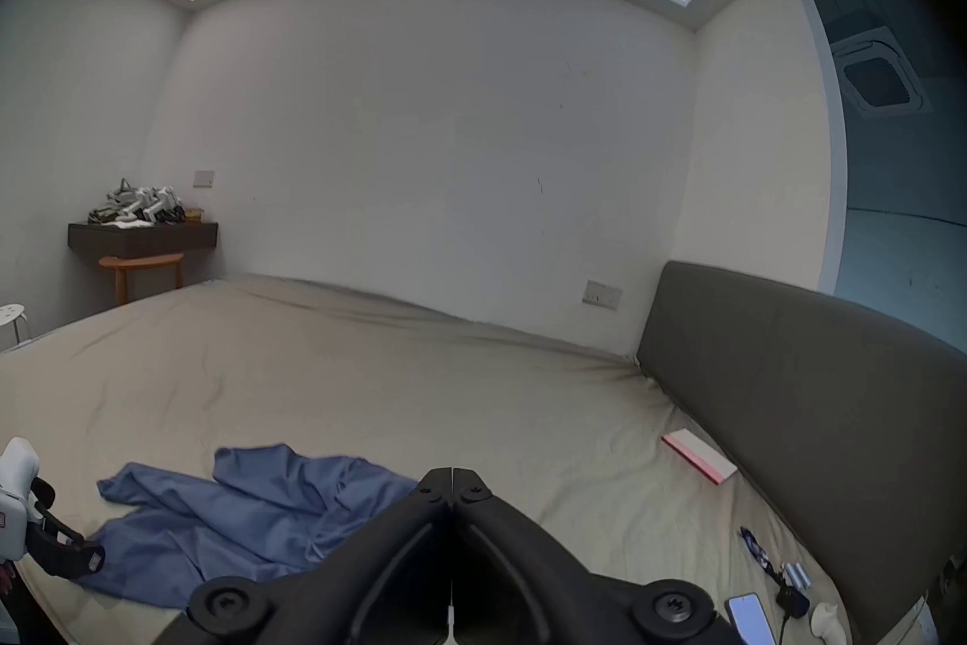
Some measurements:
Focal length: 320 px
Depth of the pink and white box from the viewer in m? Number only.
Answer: 0.597
